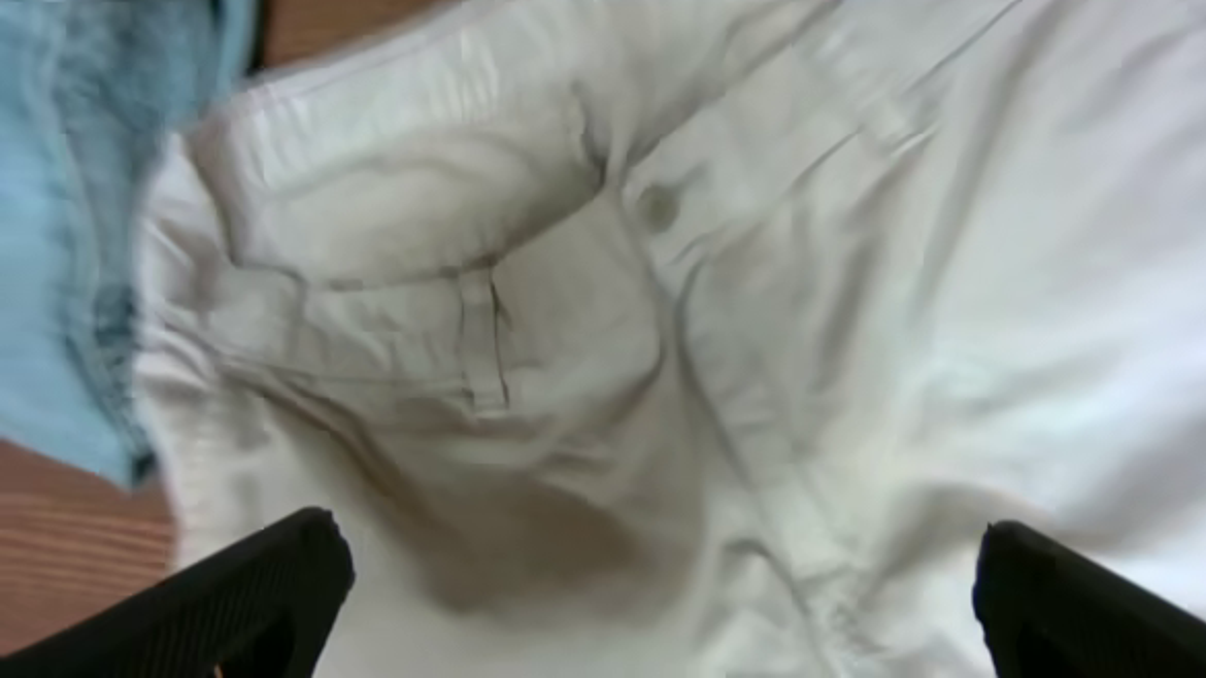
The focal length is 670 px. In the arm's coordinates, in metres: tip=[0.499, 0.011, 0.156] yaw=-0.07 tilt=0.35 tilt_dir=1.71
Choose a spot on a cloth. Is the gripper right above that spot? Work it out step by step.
Cloth: pixel (708, 277)
Spot straight below the gripper: (691, 347)
Gap right in the picture ≈ 0.006 m
Gap up in the picture ≈ 0.027 m
Picture right, in the arm's axes = (cos(yaw), sin(yaw)) = (cos(-0.07), sin(-0.07)) = (0.998, -0.070)
Picture up, in the arm's axes = (-sin(yaw), cos(yaw)) = (0.070, 0.998)
Move = gap right × picture right + gap up × picture up = 0.006 × (0.998, -0.070) + 0.027 × (0.070, 0.998) = (0.008, 0.027) m
New position = tip + move = (0.499, 0.011) + (0.008, 0.027) = (0.507, 0.038) m
Length of the move = √(0.008² + 0.027²) = 0.028 m
Lined up (within 0.02 m)? 0.028 ≥ 0.02, so no
